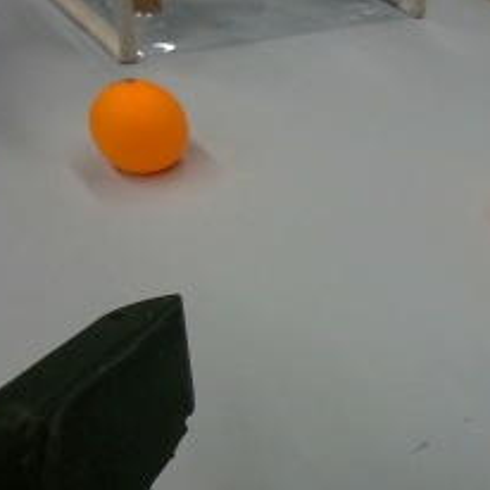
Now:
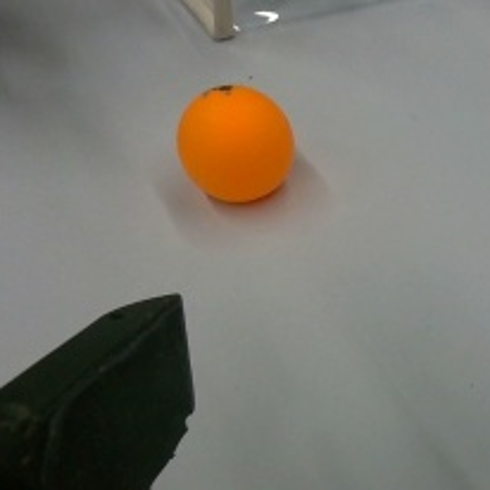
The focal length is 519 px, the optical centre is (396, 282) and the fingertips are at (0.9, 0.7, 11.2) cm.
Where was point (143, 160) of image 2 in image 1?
[56, 145]
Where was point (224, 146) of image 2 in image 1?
[130, 122]
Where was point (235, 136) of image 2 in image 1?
[138, 114]
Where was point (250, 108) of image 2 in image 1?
[152, 96]
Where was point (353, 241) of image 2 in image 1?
[239, 199]
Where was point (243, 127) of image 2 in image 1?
[146, 110]
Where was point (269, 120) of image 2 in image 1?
[169, 106]
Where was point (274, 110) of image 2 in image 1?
[173, 100]
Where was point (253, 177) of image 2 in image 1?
[156, 151]
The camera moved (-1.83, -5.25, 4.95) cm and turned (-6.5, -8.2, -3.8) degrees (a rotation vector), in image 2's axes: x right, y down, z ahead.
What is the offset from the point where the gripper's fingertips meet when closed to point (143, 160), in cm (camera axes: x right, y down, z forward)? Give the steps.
In image 1: (56, 145)
Lens distortion: small
With the camera's turn undone = (56, 145) rotated by (6.5, 8.2, 3.8) degrees = (154, 74)
Shift in y = 74 - 160 = -86 px
Pixels from centre = 74 - 282 = -208 px
Depth = (focal length * move down - pixels from centre * move ahead) / shift = (519 * (-5.25) - (-208) * 4.95) / (-86) = (-2724.75 - (-1029.6)) / (-86) = -1695.15 / (-86) = 19.7 cm
Right of the camera = (x - centre x) * depth / focal length = (143 - 396) * 19.7 / 519 = -9.6 cm
Down from the camera = (y - centre y) * depth / focal length = (160 - 282) * 19.7 / 519 = -4.6 cm
From the fingertips = (right, down, depth) - fingertips = (-9.6, -4.6, 19.7) - (0.9, 0.7, 11.2) = (-10.5, -5.3, 8.5) cm
Would the fingertips close on that exact spot? no
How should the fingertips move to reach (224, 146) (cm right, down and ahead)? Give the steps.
In image 1: (130, 122)
Lens distortion: small
With the camera's turn undone = (130, 122) rotated by (6.5, 8.2, 3.8) degrees = (221, 52)
Shift in y = 52 - 146 = -94 px
Pixels from centre = 52 - 282 = -230 px
Depth = (focal length * move down - pixels from centre * move ahead) / shift = (519 * (-5.25) - (-230) * 4.95) / (-94) = (-2724.75 - (-1138.5)) / (-94) = -1586.25 / (-94) = 16.9 cm
Right of the camera = (x - centre x) * depth / focal length = (224 - 396) * 16.9 / 519 = -5.6 cm
Down from the camera = (y - centre y) * depth / focal length = (146 - 282) * 16.9 / 519 = -4.4 cm
From the fingertips = (right, down, depth) - fingertips = (-5.6, -4.4, 16.9) - (0.9, 0.7, 11.2) = (-6.5, -5.1, 5.7) cm
Would the fingertips close on that exact spot? no
